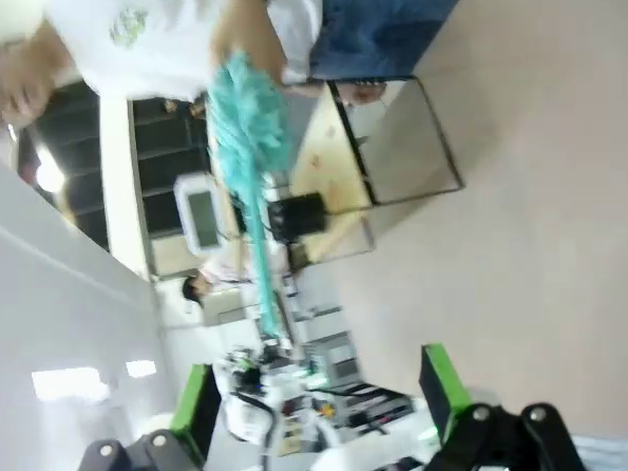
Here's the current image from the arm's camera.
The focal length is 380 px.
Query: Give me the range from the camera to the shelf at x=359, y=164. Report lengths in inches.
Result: approx. 20.3 inches
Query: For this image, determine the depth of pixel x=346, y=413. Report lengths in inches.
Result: approx. 94.1 inches
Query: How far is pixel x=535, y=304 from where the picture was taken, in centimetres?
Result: approx. 44.4 centimetres
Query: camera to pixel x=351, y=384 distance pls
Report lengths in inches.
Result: approx. 96.4 inches
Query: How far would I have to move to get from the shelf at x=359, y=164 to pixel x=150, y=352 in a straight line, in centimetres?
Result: approx. 522.2 centimetres
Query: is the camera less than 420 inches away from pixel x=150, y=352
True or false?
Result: true
